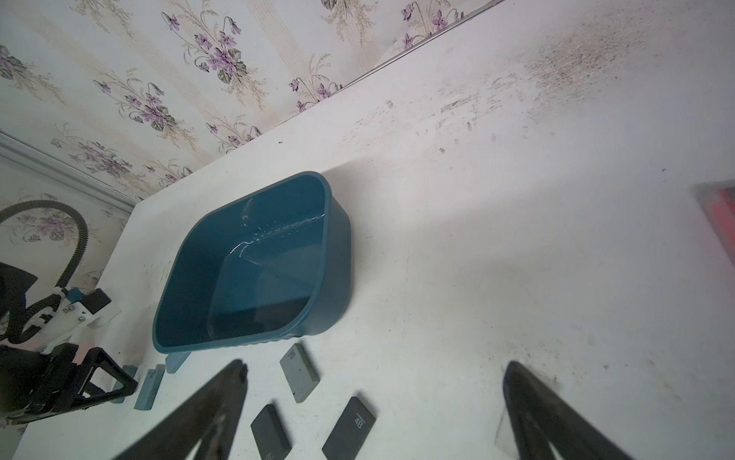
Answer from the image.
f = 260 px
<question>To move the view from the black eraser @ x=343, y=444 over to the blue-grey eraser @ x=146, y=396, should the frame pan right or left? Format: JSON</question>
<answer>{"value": "left"}</answer>
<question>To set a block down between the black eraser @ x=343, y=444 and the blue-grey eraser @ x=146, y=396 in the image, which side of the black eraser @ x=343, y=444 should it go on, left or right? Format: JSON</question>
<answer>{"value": "left"}</answer>
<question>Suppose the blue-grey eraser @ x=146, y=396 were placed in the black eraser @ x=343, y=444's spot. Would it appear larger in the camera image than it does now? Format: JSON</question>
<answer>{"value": "yes"}</answer>
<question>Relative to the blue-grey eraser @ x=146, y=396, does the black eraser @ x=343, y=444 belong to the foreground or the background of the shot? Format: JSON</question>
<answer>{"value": "the foreground"}</answer>
